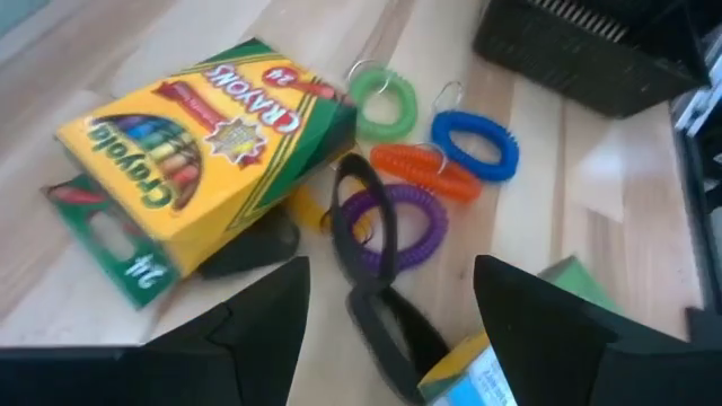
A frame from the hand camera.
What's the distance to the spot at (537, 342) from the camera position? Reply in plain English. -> The spot at (537, 342) appears at a camera distance of 8 cm.
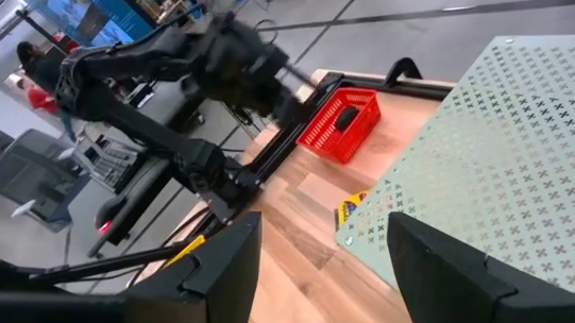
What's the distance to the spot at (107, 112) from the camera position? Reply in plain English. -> The spot at (107, 112) appears at a camera distance of 64 cm.
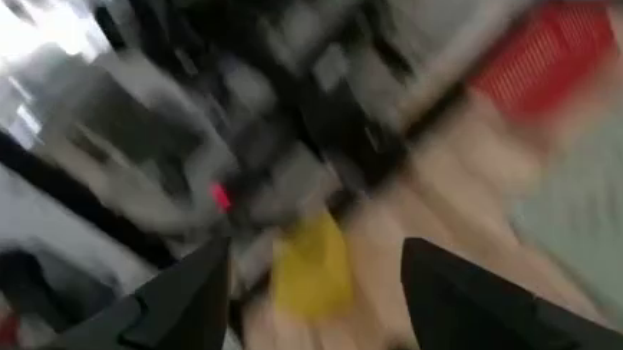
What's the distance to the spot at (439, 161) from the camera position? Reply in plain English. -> The spot at (439, 161) appears at a camera distance of 71 cm.
